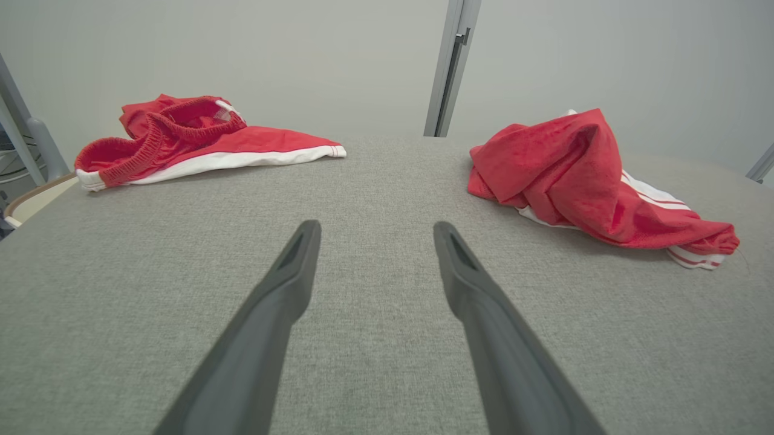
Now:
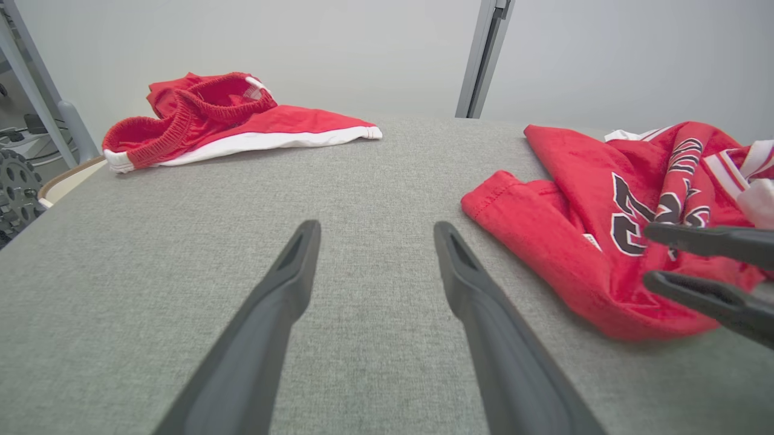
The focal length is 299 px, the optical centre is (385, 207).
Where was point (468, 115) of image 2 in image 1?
[435, 133]
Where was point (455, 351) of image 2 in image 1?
[398, 346]
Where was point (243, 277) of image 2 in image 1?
[207, 287]
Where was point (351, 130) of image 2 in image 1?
[316, 149]
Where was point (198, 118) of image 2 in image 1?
[169, 139]
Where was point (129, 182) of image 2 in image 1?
[100, 200]
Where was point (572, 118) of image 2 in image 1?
hidden
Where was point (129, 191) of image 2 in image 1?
[100, 209]
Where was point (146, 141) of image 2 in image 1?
[118, 161]
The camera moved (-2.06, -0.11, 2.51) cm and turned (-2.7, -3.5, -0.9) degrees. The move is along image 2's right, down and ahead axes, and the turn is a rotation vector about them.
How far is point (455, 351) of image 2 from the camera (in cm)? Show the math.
Same point in image 1: (398, 346)
Lens distortion: small
Corrected for the turn = (398, 346) rotated by (2.7, 3.5, 0.9) degrees = (414, 330)
Disparity in x = 414 - 455 = -41 px
Pixels from centre = 414 - 385 = 29 px
Depth = (focal length × move right - pixels from centre × move ahead) / disparity = (299 × (-2.06) - 29 × 2.51) / (-41) = (-615.94 - 72.79) / (-41) = -688.73 / (-41) = 16.8 cm
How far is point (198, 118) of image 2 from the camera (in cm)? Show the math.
Same point in image 1: (169, 139)
Lens distortion: small
Corrected for the turn = (169, 139) rotated by (2.7, 3.5, 0.9) degrees = (194, 124)
Disparity in y = 124 - 118 = 6 px, too small to triangulate
Depth by eye ≈ 29.9 cm
